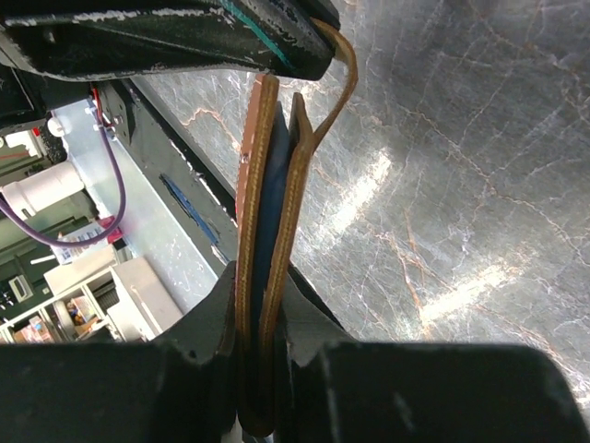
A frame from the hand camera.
Question: Estimate depth: the surface at [289, 318]. Give it in cm. Digits only.
Answer: 9.0

Question: Need the closer of the surface at [285, 154] and the surface at [536, 149] to the camera.
Answer: surface at [285, 154]

Question: Could you estimate how far the surface at [24, 55] is from the camera? Give it in cm. Digits only.
Answer: 9.3

